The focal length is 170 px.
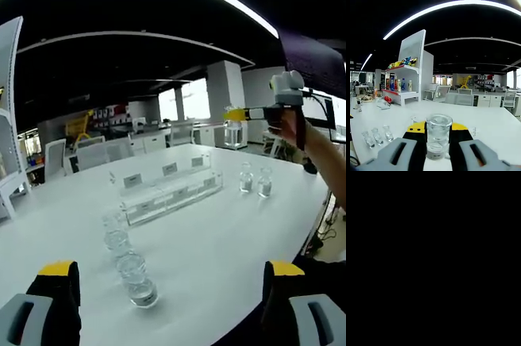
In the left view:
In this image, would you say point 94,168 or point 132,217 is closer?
point 132,217

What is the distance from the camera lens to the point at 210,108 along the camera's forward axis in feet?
15.320

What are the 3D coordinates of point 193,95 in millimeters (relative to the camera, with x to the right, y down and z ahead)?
(711, -2719, 5437)

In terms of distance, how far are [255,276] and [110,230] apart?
0.271 meters

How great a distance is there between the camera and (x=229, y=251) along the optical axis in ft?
0.957

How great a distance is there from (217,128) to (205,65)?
2.088 meters

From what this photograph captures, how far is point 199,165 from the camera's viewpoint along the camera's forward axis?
56.1 centimetres

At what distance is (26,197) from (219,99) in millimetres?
4742

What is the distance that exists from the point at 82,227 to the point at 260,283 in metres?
0.458

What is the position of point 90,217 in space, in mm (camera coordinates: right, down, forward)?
(-257, 135, 469)

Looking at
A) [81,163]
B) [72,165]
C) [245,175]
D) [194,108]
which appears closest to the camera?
[245,175]

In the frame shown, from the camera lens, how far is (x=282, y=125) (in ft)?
1.009

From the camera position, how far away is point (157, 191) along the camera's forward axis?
468 millimetres

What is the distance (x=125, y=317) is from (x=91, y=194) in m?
0.564

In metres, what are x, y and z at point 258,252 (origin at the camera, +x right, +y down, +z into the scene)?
(0.168, 0.153, 0.271)

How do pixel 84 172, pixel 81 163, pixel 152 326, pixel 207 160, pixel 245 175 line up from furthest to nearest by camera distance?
pixel 81 163
pixel 84 172
pixel 207 160
pixel 245 175
pixel 152 326

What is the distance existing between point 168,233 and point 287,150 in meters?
2.322

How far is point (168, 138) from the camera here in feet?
10.020

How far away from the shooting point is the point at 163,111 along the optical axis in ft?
19.338

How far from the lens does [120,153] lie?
1.275m

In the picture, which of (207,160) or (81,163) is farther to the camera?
(81,163)

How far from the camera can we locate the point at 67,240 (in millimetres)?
360

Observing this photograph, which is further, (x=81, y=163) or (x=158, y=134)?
(x=158, y=134)
